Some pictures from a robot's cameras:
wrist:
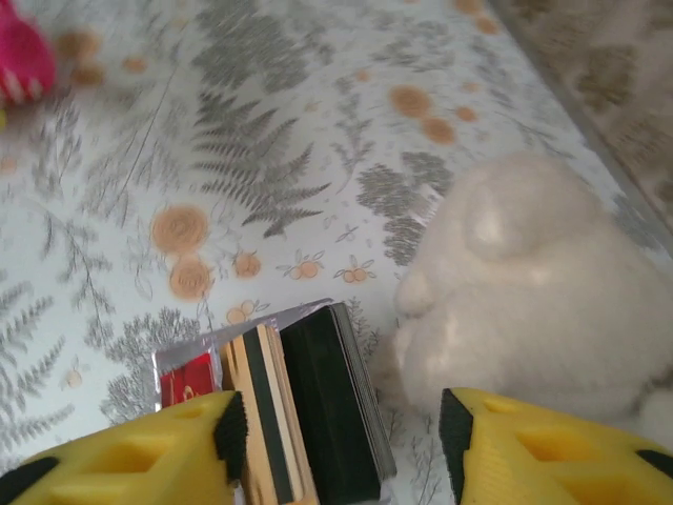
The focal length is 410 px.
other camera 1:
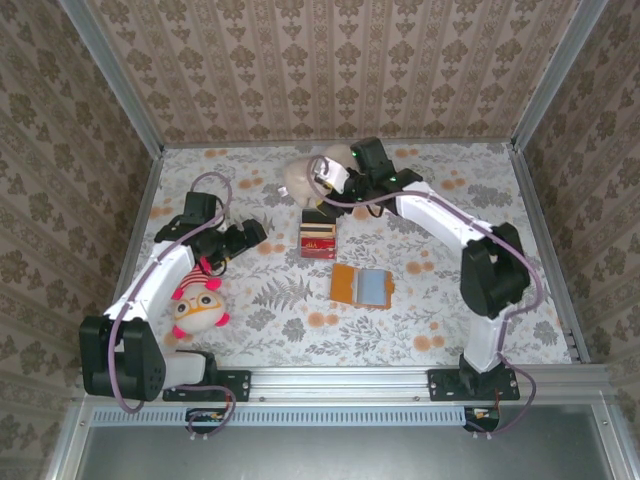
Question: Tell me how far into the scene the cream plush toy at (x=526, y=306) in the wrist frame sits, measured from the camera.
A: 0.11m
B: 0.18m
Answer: B

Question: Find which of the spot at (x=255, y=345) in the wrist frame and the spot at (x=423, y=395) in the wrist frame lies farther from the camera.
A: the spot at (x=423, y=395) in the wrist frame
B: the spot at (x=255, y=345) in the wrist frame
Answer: B

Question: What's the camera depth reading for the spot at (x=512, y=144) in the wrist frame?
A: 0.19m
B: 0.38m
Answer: B

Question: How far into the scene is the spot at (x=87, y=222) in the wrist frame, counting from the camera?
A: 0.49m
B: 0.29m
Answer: B

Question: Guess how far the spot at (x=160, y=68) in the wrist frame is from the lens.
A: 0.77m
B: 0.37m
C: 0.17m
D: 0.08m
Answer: B

